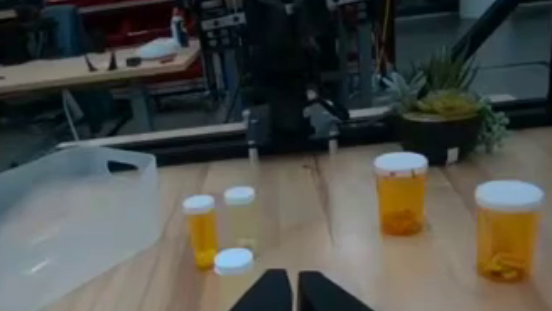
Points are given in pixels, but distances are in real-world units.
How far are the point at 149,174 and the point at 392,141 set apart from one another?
0.361 metres

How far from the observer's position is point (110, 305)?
0.436 metres

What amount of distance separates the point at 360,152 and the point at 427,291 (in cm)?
33.3

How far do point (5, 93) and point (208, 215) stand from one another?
212.9 centimetres

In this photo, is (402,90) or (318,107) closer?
(402,90)

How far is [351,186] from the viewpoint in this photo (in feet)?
2.047

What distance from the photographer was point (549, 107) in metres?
0.753

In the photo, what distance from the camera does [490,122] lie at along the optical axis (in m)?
0.653

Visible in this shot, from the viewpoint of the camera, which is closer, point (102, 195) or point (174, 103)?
point (102, 195)

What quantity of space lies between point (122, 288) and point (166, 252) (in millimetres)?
65

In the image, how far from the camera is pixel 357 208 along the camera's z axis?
0.568 metres

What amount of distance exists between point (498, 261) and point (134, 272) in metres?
0.306

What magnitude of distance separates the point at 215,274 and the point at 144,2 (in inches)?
190.49

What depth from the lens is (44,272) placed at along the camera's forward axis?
0.440 m

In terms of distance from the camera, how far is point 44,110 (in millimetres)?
4779

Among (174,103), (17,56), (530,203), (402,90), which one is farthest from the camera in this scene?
(174,103)

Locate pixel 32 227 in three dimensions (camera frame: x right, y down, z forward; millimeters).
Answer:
(-232, 68, 505)

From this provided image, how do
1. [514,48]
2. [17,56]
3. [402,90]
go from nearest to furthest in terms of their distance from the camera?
[402,90] < [17,56] < [514,48]

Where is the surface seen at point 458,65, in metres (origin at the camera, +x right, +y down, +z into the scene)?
(0.218, -0.107, 0.678)

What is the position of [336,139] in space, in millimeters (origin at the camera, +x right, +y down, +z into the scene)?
(81, -20, 750)

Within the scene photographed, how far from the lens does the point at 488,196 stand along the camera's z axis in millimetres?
407

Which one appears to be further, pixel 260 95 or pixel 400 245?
pixel 260 95

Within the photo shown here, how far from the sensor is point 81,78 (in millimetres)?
2237
